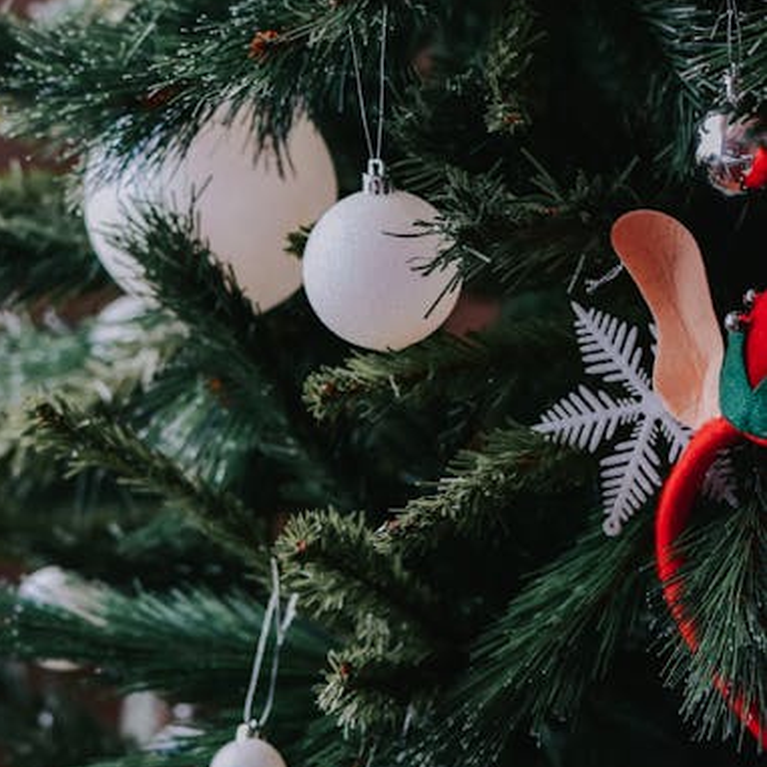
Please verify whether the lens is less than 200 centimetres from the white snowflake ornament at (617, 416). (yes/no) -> yes
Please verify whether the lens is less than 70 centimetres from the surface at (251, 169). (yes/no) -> no
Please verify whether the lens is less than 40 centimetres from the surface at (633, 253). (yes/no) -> no
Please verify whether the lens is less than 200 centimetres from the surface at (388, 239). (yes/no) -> yes
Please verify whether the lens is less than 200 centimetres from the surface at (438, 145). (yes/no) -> yes
